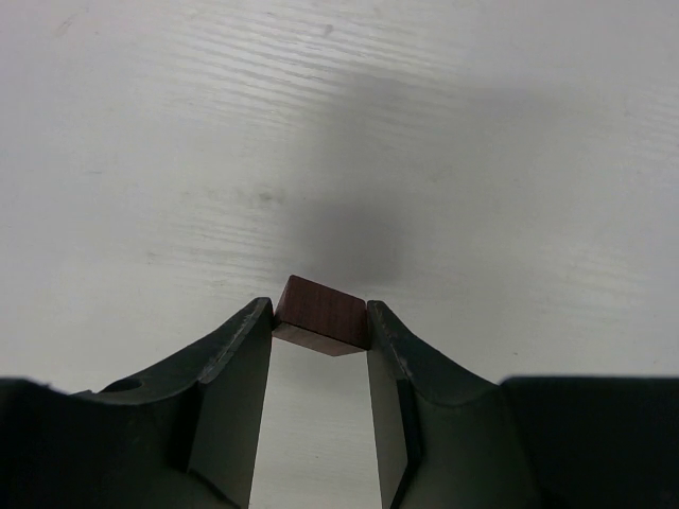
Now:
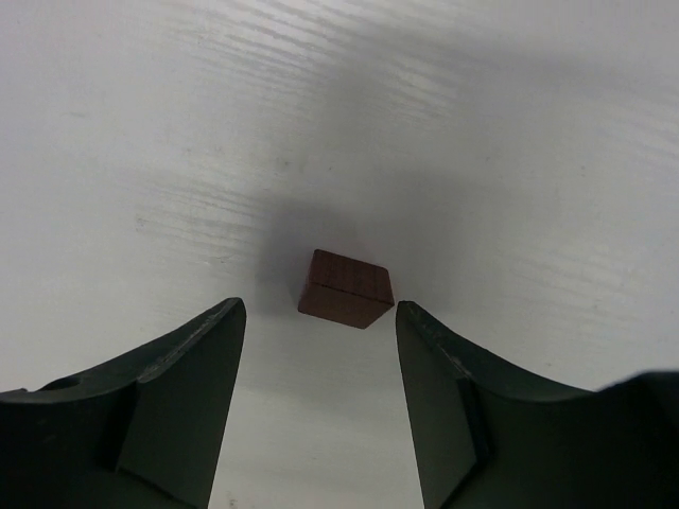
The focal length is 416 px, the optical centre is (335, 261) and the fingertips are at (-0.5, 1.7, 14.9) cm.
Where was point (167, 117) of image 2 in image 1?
[167, 168]
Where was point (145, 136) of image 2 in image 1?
[151, 184]
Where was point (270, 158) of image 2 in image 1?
[253, 194]
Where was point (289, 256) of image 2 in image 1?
[275, 275]
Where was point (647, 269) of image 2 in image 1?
[588, 262]
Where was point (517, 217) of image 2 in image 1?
[465, 227]
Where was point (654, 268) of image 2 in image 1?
[593, 260]
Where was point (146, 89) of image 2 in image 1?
[150, 148]
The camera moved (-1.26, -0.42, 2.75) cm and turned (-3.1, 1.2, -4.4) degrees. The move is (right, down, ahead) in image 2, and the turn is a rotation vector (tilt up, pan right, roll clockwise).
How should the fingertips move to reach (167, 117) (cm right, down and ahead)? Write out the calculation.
In image 1: (167, 168)
Lens distortion: small
Corrected for the turn = (167, 168) rotated by (3.1, -1.2, 4.4) degrees = (163, 130)
Disparity in y = 130 - 117 = 13 px
Pixels from centre = 130 - 261 = -131 px
Depth = (focal length * move down - pixels from centre * move ahead) / disparity = (416 * (-0.42) - (-131) * 2.75) / 13 = (-174.72 - (-360.25)) / 13 = 185.53 / 13 = 14.3 cm
Right of the camera = (x - centre x) * depth / focal length = (167 - 335) * 14.3 / 416 = -5.8 cm
Down from the camera = (y - centre y) * depth / focal length = (117 - 261) * 14.3 / 416 = -5.0 cm
From the fingertips = (right, down, depth) - fingertips = (-5.8, -5.0, 14.3) - (-0.5, 1.7, 14.9) = (-5.3, -6.7, -0.6) cm
Between the fingers? no
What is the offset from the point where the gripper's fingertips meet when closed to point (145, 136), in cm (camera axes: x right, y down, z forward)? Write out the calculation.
In image 1: (151, 184)
Lens distortion: small
Corrected for the turn = (151, 184) rotated by (3.1, -1.2, 4.4) degrees = (146, 145)
Disparity in y = 145 - 136 = 9 px, too small to triangulate
Depth ~ 14.4 cm
Right of the camera = (x - centre x) * depth / focal length = (145 - 335) * 14.4 / 416 = -6.6 cm
Down from the camera = (y - centre y) * depth / focal length = (136 - 261) * 14.4 / 416 = -4.3 cm
From the fingertips = (right, down, depth) - fingertips = (-6.6, -4.3, 14.4) - (-0.5, 1.7, 14.9) = (-6.1, -6.0, -0.5) cm
Between the fingers? no
